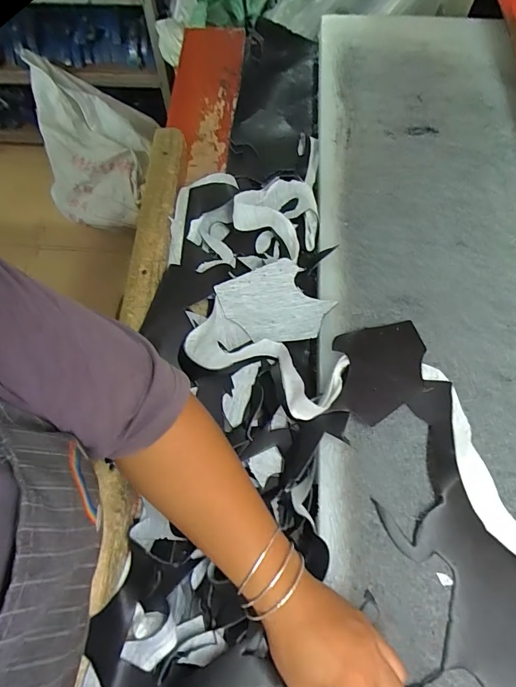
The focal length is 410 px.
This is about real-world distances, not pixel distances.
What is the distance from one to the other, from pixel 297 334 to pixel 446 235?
24.0 centimetres

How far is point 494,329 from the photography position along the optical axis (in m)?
0.479

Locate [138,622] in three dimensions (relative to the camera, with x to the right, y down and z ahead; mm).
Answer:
(-111, 260, 377)

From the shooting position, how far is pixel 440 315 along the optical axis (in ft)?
1.599

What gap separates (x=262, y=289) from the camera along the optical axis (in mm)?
503

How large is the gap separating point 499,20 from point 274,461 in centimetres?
76.8

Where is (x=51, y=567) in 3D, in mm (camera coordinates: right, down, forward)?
(-108, 118, 213)

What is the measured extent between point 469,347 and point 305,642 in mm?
346

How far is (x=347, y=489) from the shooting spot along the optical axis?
41.2cm

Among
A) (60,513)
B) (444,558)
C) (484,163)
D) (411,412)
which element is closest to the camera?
(60,513)

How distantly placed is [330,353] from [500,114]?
0.471m

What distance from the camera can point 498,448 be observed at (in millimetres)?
427

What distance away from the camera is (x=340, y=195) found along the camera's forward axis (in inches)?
22.06

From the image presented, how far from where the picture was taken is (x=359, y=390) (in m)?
0.441

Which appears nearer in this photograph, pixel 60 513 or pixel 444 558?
pixel 60 513

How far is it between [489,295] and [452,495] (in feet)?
0.818

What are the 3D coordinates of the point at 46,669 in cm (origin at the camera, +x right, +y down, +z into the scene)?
(-11.6, 17.9, 22.3)

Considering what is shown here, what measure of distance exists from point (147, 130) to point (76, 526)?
5.145 ft

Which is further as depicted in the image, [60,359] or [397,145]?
[397,145]

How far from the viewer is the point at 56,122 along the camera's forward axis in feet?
4.453

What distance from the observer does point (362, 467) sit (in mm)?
419

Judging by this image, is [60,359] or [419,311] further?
[419,311]

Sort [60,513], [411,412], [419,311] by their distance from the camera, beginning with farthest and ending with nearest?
[419,311], [411,412], [60,513]
